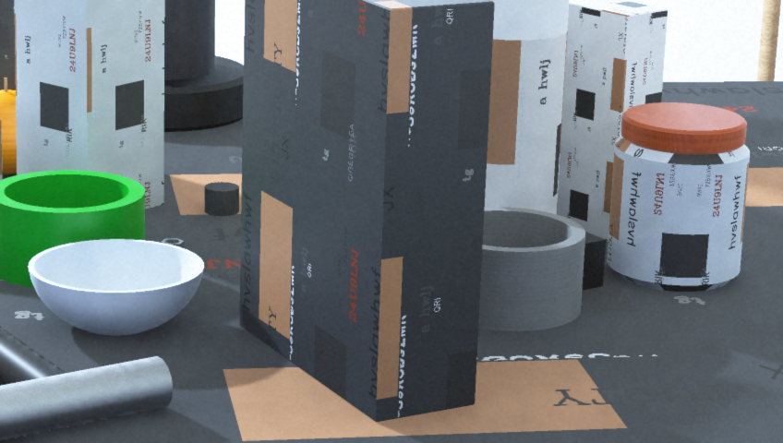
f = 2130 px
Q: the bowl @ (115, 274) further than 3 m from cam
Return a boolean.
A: false
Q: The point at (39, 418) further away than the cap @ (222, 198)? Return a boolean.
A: false
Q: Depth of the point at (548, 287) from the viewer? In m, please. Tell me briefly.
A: The distance between the lens and the point at (548, 287) is 1.23 m.
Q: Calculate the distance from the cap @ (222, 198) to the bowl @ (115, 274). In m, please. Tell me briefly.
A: The actual distance between the cap @ (222, 198) and the bowl @ (115, 274) is close to 0.19 m.
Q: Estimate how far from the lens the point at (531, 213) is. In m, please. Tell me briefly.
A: The distance between the lens and the point at (531, 213) is 1.29 m.
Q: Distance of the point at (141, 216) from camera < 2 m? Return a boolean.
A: true
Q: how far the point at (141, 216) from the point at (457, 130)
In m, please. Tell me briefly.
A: The Euclidean distance from the point at (141, 216) to the point at (457, 130) measures 0.30 m.
